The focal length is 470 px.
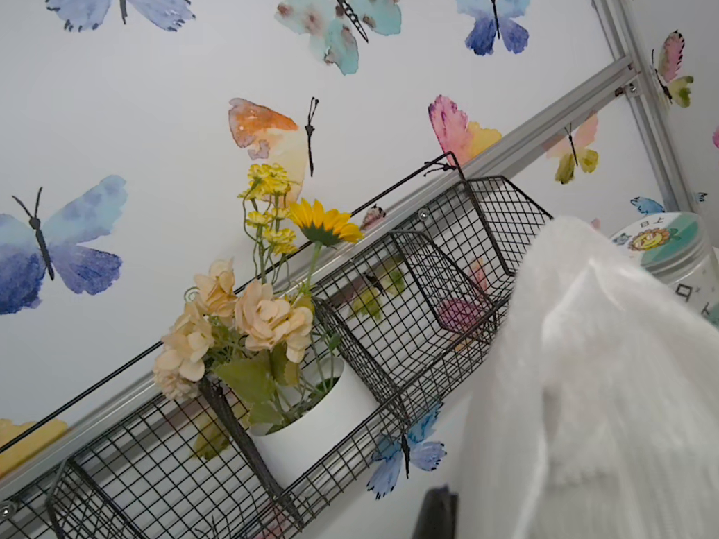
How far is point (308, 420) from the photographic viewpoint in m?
0.37

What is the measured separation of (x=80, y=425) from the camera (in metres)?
0.46

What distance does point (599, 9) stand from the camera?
0.62m

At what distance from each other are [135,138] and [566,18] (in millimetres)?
561

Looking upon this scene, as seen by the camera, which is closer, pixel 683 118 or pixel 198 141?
pixel 198 141

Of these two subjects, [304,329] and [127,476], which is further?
[127,476]

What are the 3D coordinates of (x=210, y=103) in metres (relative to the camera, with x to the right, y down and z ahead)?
(-0.139, -0.154, 0.492)

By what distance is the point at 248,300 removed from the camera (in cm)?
33.4

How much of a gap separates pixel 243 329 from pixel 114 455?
0.706 ft

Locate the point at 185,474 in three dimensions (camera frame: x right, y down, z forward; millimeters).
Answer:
(-156, 180, 496)

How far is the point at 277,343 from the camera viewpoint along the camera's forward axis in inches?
13.25

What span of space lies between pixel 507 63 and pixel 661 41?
245mm

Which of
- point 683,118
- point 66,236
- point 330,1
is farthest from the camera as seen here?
point 683,118

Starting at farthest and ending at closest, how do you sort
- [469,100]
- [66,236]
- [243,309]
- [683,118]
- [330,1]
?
1. [683,118]
2. [469,100]
3. [330,1]
4. [66,236]
5. [243,309]

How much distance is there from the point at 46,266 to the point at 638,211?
2.425 ft

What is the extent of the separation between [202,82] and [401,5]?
9.42 inches

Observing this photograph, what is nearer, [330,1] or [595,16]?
[330,1]

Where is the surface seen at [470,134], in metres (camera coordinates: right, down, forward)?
(0.145, -0.164, 0.580)

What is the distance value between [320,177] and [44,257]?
0.24m

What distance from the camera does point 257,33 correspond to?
0.50 meters

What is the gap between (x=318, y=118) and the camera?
52.4cm

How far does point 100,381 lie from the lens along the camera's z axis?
0.48 m

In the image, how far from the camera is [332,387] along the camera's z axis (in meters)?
0.39
